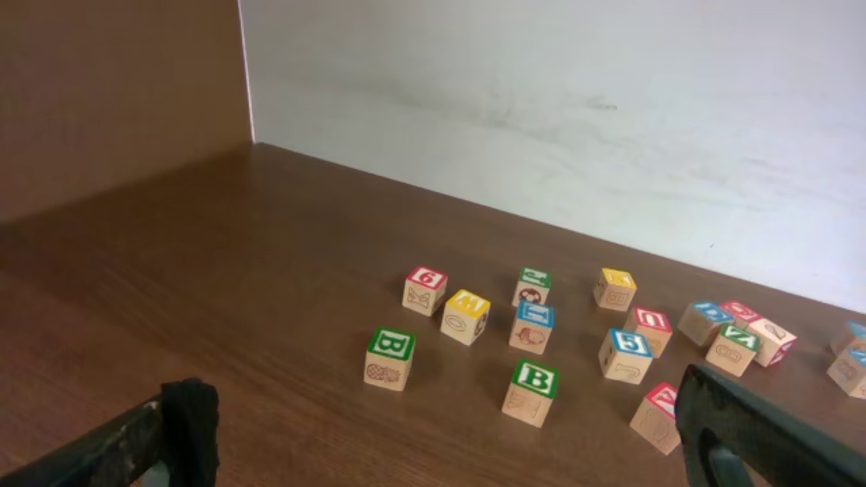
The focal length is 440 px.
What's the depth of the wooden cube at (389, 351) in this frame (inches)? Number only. 12.2
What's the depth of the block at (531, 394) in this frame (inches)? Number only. 11.8
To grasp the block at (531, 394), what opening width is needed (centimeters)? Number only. 2.9
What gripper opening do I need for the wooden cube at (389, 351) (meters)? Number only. 0.031
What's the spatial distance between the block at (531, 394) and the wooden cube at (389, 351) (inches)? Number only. 4.0
